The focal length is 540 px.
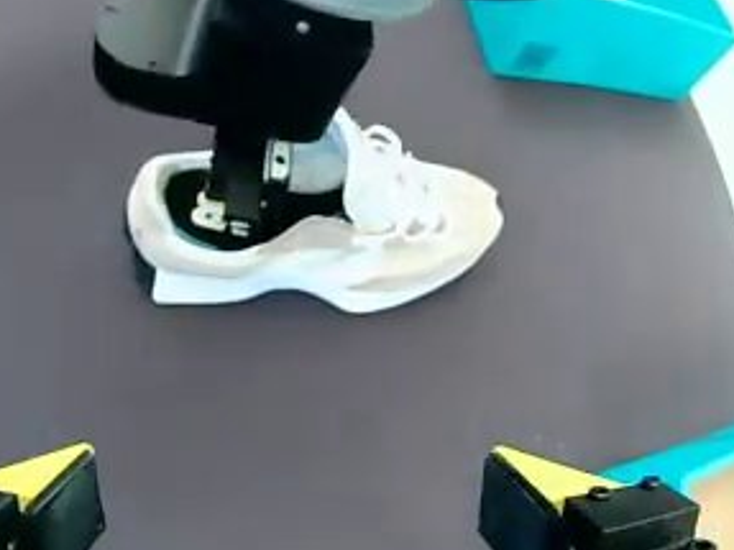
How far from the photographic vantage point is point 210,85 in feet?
0.67

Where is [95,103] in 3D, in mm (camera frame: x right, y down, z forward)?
(-251, -162, 441)

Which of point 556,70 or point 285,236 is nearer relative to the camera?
point 285,236

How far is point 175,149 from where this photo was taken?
443 mm

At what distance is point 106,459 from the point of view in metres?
0.35

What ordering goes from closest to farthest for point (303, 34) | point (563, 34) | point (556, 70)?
point (303, 34) < point (563, 34) < point (556, 70)

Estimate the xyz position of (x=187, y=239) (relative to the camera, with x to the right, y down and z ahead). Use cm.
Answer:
(-11.3, -2.3, 32.9)

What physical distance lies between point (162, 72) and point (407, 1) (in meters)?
0.10

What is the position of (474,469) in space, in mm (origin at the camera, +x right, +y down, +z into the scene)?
(90, 156, 411)

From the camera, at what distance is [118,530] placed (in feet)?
1.11

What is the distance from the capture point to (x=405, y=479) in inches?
15.64

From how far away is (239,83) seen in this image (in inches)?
7.98

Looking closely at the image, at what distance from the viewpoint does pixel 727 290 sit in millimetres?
531

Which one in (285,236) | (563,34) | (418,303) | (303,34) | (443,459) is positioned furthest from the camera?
(563,34)

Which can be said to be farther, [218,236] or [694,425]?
[694,425]

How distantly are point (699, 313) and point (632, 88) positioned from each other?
276mm

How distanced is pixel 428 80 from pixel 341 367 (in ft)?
0.99

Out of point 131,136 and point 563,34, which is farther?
point 563,34

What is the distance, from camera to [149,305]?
0.40m

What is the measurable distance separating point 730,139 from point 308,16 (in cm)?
184.2

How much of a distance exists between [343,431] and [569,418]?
0.657 feet

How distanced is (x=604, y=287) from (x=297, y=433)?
0.32 m

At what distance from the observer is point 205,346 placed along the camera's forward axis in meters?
0.40
